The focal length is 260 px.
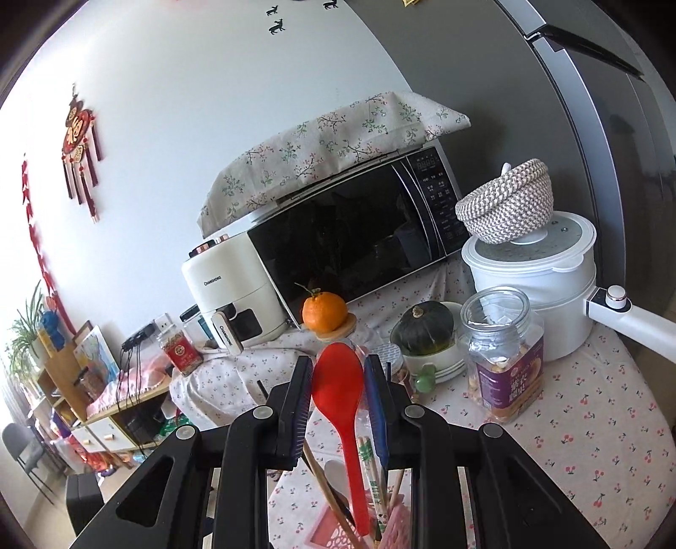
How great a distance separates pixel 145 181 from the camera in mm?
726

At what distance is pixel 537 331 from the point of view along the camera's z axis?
9.25 inches

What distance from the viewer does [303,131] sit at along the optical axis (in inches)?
16.84

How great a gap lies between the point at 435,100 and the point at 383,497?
0.902 meters

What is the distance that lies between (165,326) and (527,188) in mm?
1199

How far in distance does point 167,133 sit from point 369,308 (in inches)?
38.13

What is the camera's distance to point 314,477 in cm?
33.1

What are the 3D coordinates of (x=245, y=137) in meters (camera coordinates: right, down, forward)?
(-0.320, -0.539, 0.719)

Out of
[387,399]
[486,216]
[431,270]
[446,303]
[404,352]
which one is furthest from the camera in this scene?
[431,270]

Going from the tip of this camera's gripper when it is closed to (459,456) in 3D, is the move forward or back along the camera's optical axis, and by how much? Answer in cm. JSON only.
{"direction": "back", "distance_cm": 6.8}

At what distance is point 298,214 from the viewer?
1.633 feet

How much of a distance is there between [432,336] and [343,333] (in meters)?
0.155

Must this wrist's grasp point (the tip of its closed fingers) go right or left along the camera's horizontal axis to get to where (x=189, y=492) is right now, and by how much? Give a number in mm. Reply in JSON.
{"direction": "left", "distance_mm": 38}

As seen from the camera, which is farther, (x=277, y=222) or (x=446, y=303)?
(x=277, y=222)

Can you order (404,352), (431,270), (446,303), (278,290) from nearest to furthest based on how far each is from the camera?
(404,352) < (446,303) < (278,290) < (431,270)

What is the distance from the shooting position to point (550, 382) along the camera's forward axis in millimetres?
273

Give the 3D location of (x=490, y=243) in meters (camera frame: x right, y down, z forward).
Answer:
(0.230, -0.082, 0.345)

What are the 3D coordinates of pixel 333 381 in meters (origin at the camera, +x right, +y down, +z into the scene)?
(-0.003, 0.039, 0.116)

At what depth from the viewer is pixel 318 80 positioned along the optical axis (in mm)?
658

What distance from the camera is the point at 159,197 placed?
75.4cm

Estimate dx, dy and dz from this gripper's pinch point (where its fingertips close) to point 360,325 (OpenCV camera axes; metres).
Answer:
(0.046, 0.030, 0.468)

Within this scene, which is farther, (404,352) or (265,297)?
(265,297)

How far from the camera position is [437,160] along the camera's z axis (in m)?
0.471

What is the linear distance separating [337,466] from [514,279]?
0.290 m

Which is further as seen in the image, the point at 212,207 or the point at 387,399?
the point at 212,207

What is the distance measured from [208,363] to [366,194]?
0.617 metres

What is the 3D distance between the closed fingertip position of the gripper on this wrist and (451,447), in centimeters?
7.7
